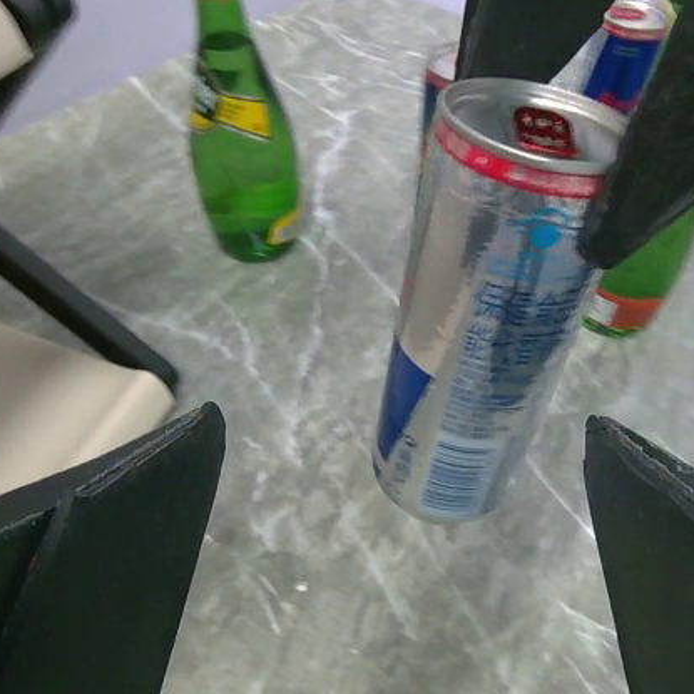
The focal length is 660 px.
Which direction would be a mistaken instruction for sliding from the green bottle near column 241, row 132 over to the slim can near column 499, row 283 in this image, right or left? left
Suppose the robot picks up the slim can near column 499, row 283, then the blue-silver can near column 632, row 35. Which way does its hand move between the picks, left or right? right
If this photo were rotated 360 degrees, which side would the blue-silver can near column 632, row 35 be on, left or right? right
Which way should the green bottle near column 241, row 132 slide to reach the farther side edge of the photo, right or left? right
